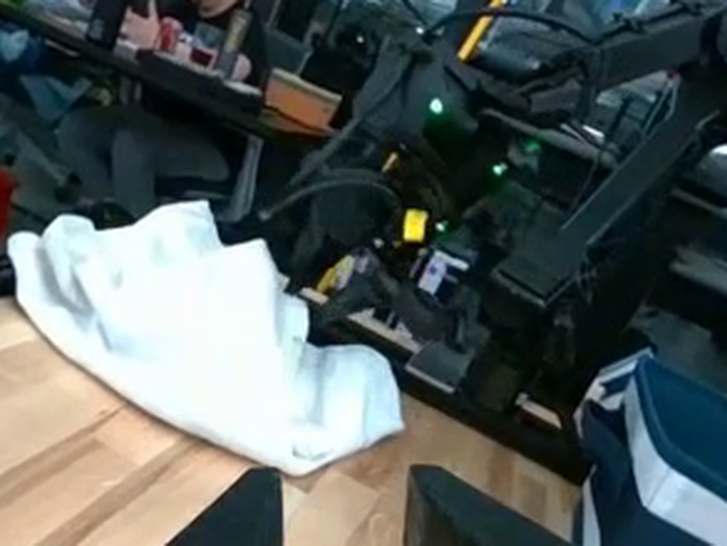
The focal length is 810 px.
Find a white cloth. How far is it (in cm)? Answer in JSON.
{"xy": [162, 308], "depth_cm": 58.0}
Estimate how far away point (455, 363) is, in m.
0.838
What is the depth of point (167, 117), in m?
3.234
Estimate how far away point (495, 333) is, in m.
0.753
